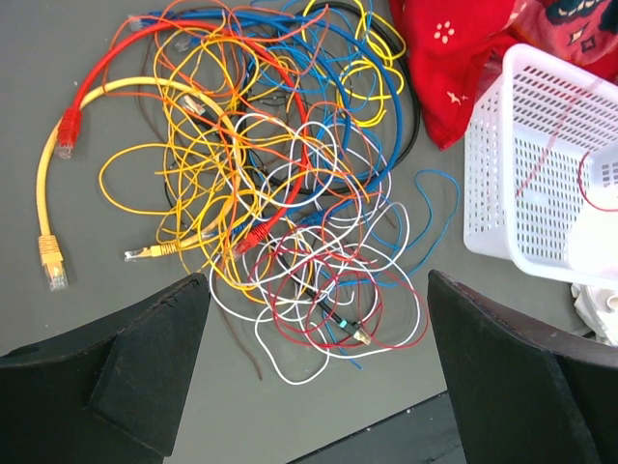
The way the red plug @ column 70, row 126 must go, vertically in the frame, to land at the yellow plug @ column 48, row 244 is down.
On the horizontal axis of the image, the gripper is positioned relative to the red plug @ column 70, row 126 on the right.
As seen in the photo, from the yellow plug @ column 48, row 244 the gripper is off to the right.
